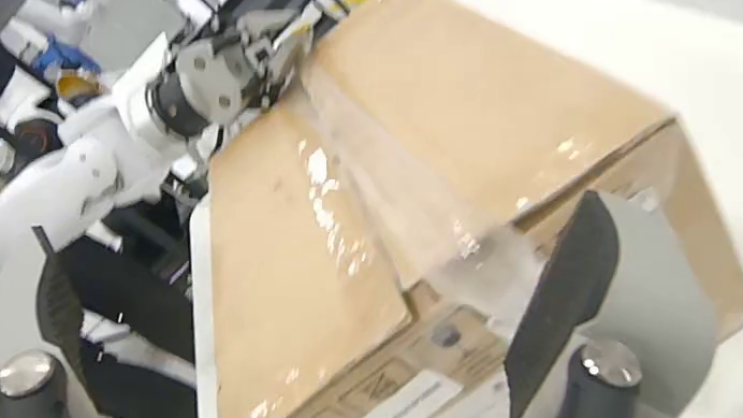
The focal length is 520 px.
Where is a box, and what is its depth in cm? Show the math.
Location: (360, 386)
Opposite edges: (217, 369), (656, 103)
Apparent size = √((656 - 217)² + (369 - 103)²) = 513 px
Physical size ≈ 23.4 cm
Depth = focal length · physical size / apparent size = 520 · 23.4 / 513 = 23.7 cm
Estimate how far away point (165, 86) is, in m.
0.430
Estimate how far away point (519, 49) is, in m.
0.259
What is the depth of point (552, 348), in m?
0.083
